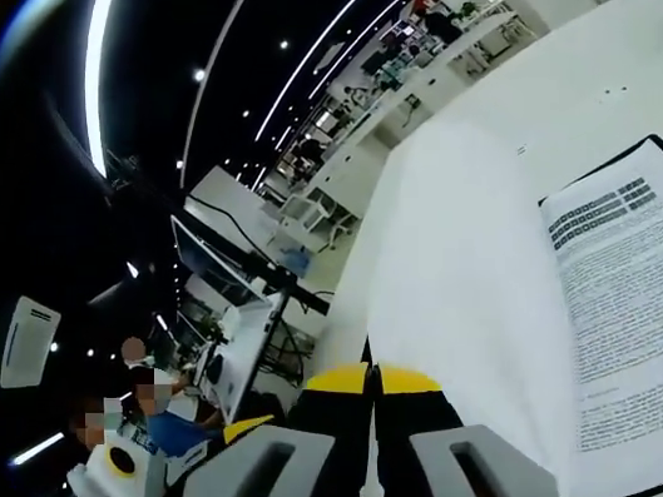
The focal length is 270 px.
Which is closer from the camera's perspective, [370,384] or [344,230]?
[370,384]

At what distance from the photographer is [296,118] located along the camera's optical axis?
5.672 m

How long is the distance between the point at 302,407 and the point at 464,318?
0.772 ft

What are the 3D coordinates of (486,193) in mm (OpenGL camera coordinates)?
(231, 85, -343)

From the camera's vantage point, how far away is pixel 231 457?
0.046 meters

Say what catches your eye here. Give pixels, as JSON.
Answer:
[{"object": "printed page", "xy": [646, 297]}]

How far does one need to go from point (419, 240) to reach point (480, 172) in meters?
0.165

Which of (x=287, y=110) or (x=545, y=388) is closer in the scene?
(x=545, y=388)

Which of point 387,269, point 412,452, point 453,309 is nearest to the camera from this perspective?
point 412,452

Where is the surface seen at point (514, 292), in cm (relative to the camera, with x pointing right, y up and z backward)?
(17.3, -4.2, -20.7)

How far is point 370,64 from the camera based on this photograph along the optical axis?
4.567m

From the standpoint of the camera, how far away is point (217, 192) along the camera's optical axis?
4622 mm

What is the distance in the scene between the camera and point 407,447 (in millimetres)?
52

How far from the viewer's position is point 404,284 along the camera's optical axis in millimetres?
397

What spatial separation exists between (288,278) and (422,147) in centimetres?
54.2

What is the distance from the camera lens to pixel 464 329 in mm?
241

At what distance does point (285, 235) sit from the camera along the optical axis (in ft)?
14.242

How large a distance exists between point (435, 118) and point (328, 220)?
266.2 centimetres
